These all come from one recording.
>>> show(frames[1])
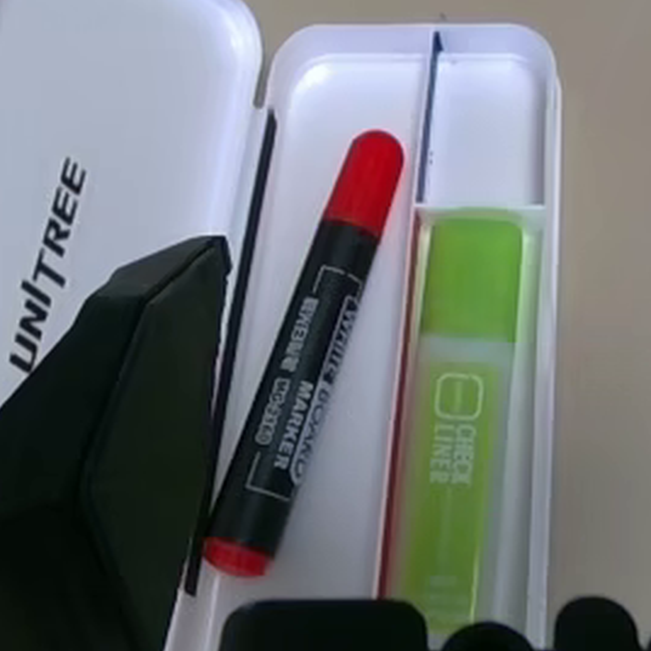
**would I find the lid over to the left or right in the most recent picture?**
right

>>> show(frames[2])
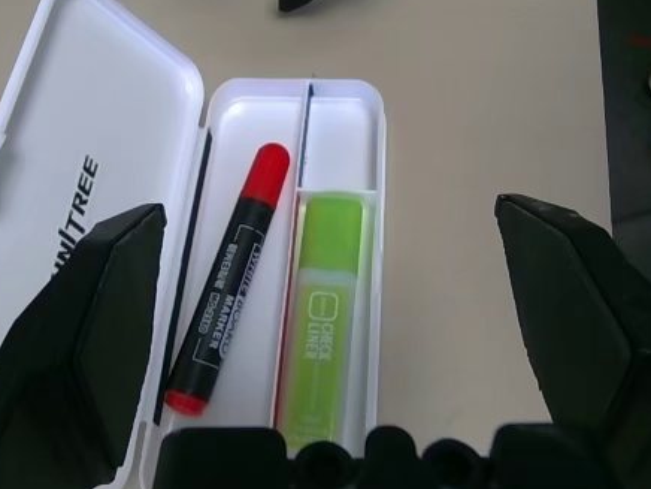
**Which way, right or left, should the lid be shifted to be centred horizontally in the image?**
right

